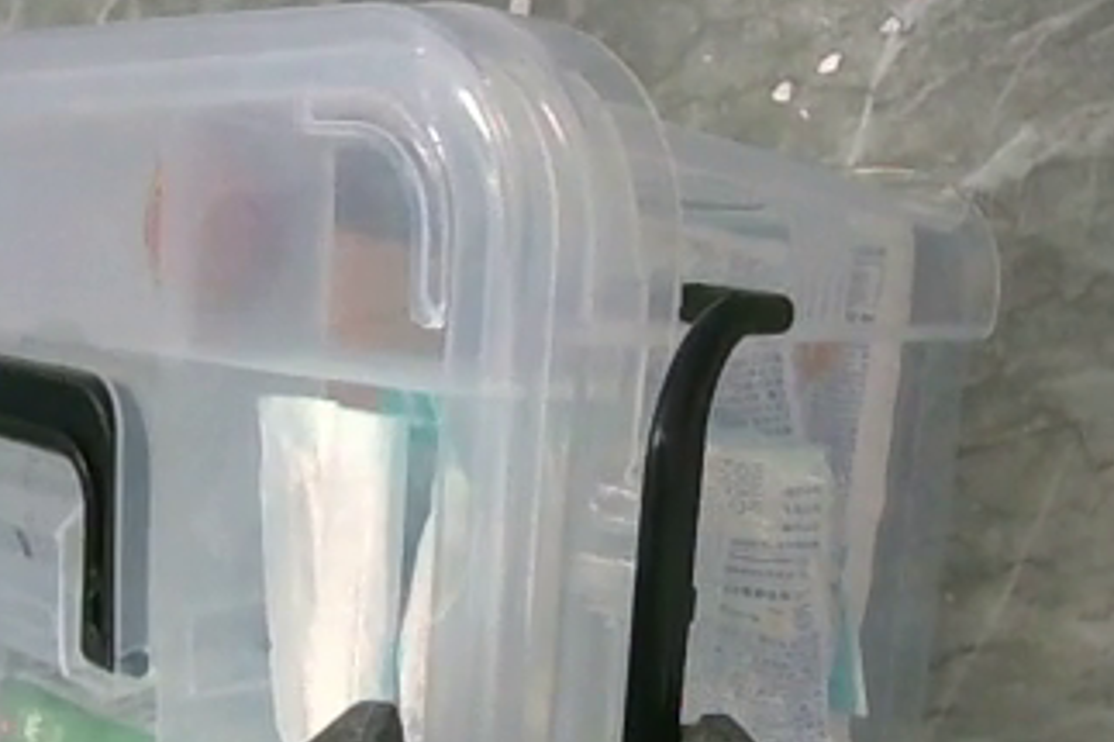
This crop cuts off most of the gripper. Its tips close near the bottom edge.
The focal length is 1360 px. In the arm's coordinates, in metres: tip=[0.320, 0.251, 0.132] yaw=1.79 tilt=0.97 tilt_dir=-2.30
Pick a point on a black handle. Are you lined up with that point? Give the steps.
Black handle: at (53, 408)
Spot straight below the gripper: (566, 726)
Offset right in the picture ≈ -0.083 m
Offset up in the picture ≈ 0.034 m
Picture right, in the arm's axes = (cos(yaw), sin(yaw)) = (cos(1.79), sin(1.79)) = (-0.217, 0.976)
Picture up, in the arm's axes = (-sin(yaw), cos(yaw)) = (-0.976, -0.217)
Move = offset right × picture right + offset up × picture up = -0.083 × (-0.217, 0.976) + 0.034 × (-0.976, -0.217) = (-0.015, -0.088) m
Target = tip + move = (0.320, 0.251) + (-0.015, -0.088) = (0.305, 0.163) m
Length of the move = √((-0.015)² + (-0.088)²) = 0.089 m
Lined up (within 0.02 m)? 0.089 ≥ 0.02, so no
